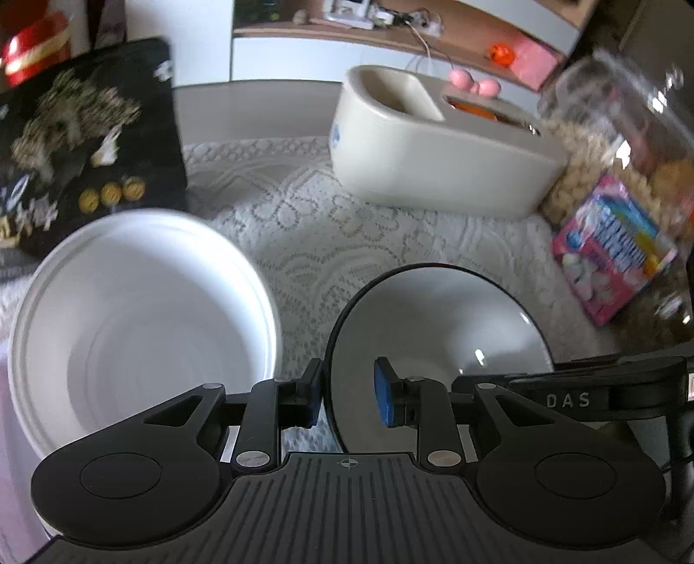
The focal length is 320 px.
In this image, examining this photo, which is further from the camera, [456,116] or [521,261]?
[521,261]

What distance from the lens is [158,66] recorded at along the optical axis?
14.1cm

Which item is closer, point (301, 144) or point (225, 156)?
point (225, 156)

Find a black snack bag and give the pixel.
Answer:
[82,143]

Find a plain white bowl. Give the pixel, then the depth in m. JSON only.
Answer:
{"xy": [138, 312], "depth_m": 0.190}

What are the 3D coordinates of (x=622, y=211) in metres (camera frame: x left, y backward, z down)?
(-0.285, -0.240, -0.078)

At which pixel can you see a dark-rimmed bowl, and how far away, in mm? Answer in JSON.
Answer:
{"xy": [438, 321], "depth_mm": 198}

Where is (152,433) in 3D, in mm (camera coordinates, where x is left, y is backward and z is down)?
(47, -61, 35)

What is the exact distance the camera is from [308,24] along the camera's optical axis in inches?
41.94

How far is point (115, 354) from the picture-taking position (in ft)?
0.59

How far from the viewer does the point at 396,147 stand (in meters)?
0.24

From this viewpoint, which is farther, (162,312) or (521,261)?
(521,261)

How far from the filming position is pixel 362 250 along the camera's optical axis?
0.885ft

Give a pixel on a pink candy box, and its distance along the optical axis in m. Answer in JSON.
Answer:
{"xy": [616, 256], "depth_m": 0.261}

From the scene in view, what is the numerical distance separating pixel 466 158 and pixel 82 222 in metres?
0.31

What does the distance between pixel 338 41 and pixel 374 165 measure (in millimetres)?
1250

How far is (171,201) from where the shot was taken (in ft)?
0.69

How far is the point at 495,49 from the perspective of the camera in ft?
4.55

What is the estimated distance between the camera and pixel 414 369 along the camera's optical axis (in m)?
0.20

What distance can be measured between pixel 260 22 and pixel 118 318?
1.43 meters

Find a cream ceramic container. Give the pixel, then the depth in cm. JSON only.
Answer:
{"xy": [433, 148], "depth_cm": 23.6}

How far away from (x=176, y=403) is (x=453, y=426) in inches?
2.92
